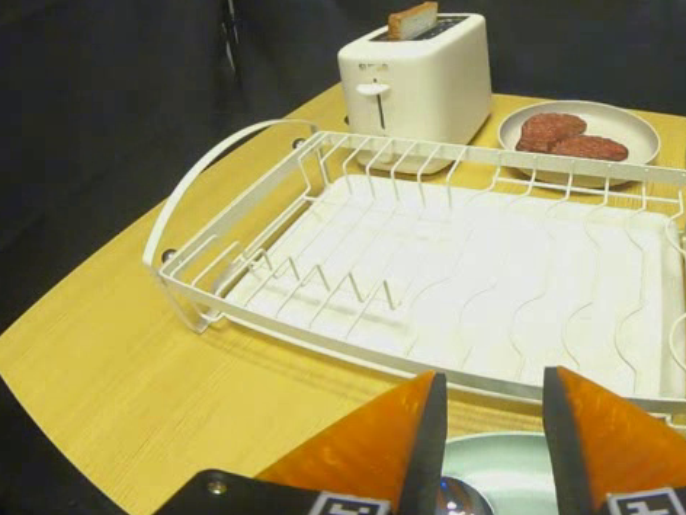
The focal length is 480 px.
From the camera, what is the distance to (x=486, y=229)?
41.5cm

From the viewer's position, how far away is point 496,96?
67.8cm

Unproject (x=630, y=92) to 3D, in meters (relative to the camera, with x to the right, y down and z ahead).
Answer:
(0.460, -0.309, 0.630)

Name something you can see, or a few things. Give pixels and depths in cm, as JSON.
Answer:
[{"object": "white dish rack", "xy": [458, 259], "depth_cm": 39.4}, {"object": "pale green plate", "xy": [502, 477], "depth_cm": 23.1}, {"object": "toaster", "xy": [417, 77], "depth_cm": 43.3}]

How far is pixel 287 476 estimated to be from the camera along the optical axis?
3.80 inches

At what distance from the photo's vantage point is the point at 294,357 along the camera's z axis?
36.2cm

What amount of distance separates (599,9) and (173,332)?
767 mm

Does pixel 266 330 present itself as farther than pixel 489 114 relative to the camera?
No

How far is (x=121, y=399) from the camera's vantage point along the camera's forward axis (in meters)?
0.357

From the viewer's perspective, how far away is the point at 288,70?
0.933m

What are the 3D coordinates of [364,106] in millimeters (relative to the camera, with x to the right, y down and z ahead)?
(16, -176, 471)

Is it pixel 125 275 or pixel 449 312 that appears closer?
pixel 449 312

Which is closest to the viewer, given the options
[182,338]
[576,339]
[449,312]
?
[576,339]

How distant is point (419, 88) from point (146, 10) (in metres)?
0.662

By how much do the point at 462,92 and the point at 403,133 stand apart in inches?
3.98

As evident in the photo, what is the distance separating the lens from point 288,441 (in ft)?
0.980

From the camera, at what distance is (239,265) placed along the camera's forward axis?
1.464 ft

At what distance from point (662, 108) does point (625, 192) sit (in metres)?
0.383
